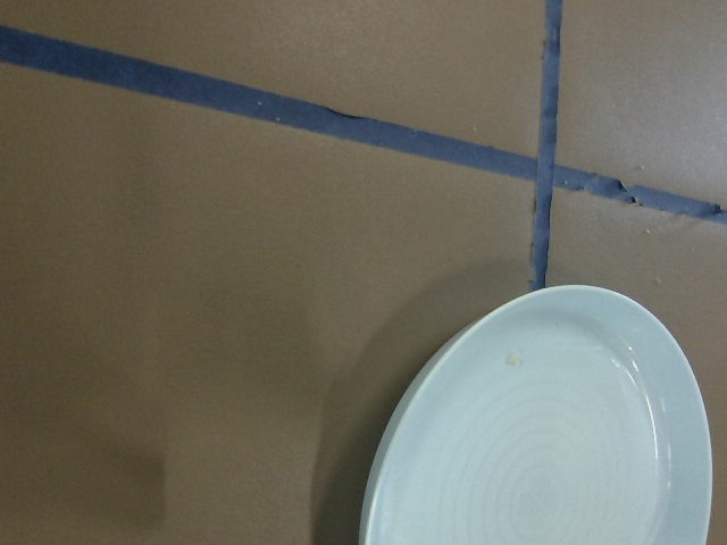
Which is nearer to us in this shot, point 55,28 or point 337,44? point 55,28
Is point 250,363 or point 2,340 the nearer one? point 2,340
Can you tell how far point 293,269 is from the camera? approx. 0.176 metres
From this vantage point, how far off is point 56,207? approx. 0.145 metres
